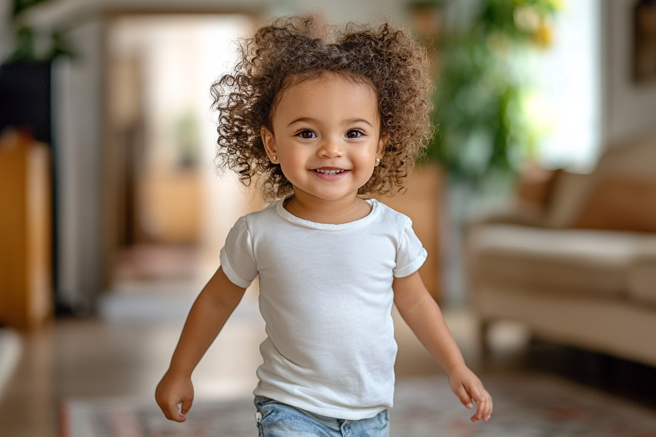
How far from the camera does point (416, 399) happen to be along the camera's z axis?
2274 mm

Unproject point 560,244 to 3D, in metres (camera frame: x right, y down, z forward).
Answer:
(0.76, 0.09, 2.49)

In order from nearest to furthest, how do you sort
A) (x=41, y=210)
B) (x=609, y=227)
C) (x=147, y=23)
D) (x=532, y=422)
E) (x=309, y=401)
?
1. (x=309, y=401)
2. (x=532, y=422)
3. (x=609, y=227)
4. (x=41, y=210)
5. (x=147, y=23)

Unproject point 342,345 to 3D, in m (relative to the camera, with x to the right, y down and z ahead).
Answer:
(0.02, 0.17, 1.02)

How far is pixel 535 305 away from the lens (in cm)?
260

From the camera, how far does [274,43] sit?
106 centimetres

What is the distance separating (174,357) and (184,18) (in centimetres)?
480

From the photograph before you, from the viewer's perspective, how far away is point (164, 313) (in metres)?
4.56

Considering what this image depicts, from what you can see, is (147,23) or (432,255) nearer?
(432,255)

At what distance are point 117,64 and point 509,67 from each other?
2624 mm

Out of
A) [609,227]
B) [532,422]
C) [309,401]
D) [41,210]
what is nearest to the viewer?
[309,401]

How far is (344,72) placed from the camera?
1.02 m

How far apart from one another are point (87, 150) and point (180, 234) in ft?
9.18

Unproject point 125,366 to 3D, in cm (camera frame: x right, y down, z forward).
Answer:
(-76, 56, 287)

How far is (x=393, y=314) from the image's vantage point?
432 cm

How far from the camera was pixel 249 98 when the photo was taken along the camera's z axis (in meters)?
1.09

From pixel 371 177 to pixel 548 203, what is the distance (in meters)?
2.34

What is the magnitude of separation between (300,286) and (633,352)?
4.71 feet

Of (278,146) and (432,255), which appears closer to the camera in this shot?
(278,146)

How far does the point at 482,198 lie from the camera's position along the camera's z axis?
4.54 metres

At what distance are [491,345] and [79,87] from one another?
3.02 m

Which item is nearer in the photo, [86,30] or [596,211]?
[596,211]

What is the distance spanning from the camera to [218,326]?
42.7 inches
